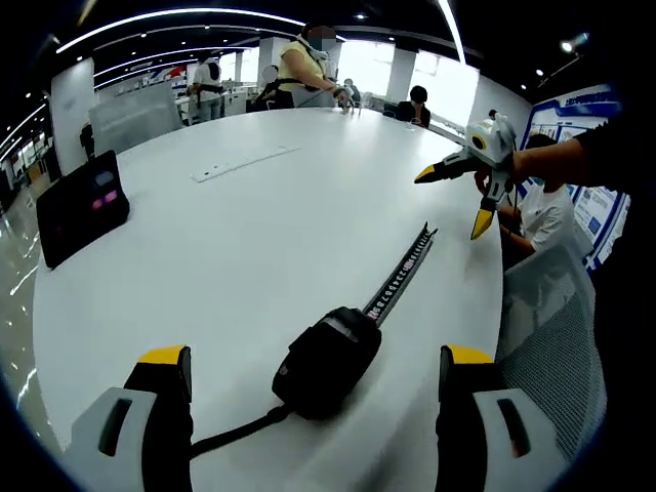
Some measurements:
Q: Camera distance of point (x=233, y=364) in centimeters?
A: About 17.1 cm
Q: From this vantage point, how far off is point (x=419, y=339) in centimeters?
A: About 21.6 cm
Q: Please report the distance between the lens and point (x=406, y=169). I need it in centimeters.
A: About 59.5 cm
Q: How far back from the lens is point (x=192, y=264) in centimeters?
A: About 24.4 cm
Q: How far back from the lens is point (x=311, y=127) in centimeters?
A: About 80.9 cm
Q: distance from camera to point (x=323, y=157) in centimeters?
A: About 55.5 cm
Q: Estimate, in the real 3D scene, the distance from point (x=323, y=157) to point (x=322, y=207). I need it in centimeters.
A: About 25.8 cm
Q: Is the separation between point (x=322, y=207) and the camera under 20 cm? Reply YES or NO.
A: NO
